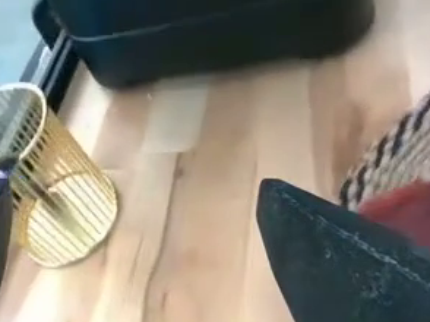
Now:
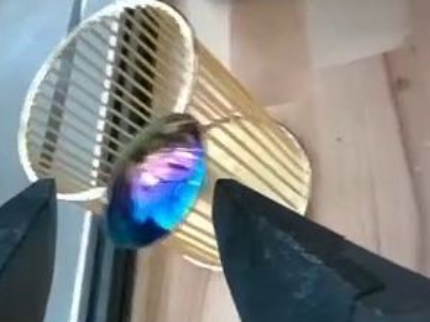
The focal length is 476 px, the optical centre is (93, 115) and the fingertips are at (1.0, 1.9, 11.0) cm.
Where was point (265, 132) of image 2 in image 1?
[97, 185]
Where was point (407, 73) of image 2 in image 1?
[185, 167]
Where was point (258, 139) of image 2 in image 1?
[93, 189]
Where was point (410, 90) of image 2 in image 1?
[183, 177]
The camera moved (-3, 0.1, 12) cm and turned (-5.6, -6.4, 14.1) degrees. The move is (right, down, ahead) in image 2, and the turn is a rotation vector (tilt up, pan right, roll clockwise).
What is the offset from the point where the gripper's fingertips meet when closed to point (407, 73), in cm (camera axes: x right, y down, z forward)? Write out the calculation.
Same point in image 1: (185, 167)
Lens distortion: small
Corrected for the turn = (185, 167) rotated by (5.6, 6.4, -14.1) degrees = (245, 90)
Shift in x = 245 - 407 = -162 px
Pixels from centre = 245 - 93 = 152 px
Depth = (focal length · move right - pixels from centre · move ahead) / shift = (476 · (-3) - 152 · 12) / (-162) = (-1428 - 1824) / (-162) = -3252 / (-162) = 20.1 cm
Right of the camera = (x - centre x) · depth / focal length = (407 - 93) · 20.1 / 476 = 13.3 cm
Down from the camera = (y - centre y) · depth / focal length = (73 - 115) · 20.1 / 476 = -1.8 cm
From the fingertips = (right, down, depth) - fingertips = (13.3, -1.8, 20.1) - (1.0, 1.9, 11.0) = (12.3, -3.7, 9.1) cm
Between the fingers? no
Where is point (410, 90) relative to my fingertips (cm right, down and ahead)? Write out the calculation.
Same point in image 1: (183, 177)
Lens distortion: small
Corrected for the turn = (183, 177) rotated by (5.6, 6.4, -14.1) degrees = (245, 101)
Shift in x = 245 - 410 = -165 px
Pixels from centre = 245 - 93 = 152 px
Depth = (focal length · move right - pixels from centre · move ahead) / shift = (476 · (-3) - 152 · 12) / (-165) = (-1428 - 1824) / (-165) = -3252 / (-165) = 19.7 cm
Right of the camera ≈ 13.3 cm
Down from the camera ≈ -1.1 cm
From the fingertips = (right, down, depth) - fingertips = (13.3, -1.1, 19.7) - (1.0, 1.9, 11.0) = (12.3, -3.0, 8.7) cm
Between the fingers? no
